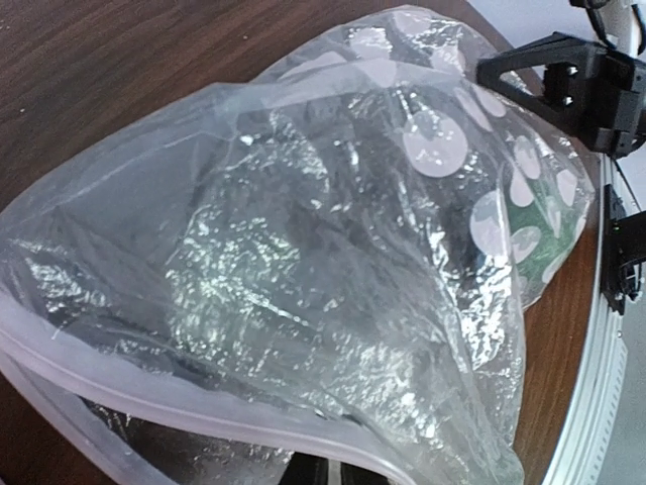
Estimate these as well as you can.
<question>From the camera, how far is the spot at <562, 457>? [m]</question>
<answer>Its depth is about 0.228 m.</answer>
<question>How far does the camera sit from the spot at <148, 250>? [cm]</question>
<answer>It's 13.5 cm away.</answer>
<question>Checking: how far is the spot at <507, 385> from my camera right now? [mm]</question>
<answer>The camera is 197 mm from the spot at <507, 385>.</answer>
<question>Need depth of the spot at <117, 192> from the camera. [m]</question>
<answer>It's about 0.134 m away.</answer>
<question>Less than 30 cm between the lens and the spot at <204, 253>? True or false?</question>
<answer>true</answer>
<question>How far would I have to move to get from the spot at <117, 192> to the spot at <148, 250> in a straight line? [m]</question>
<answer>They're about 0.032 m apart.</answer>
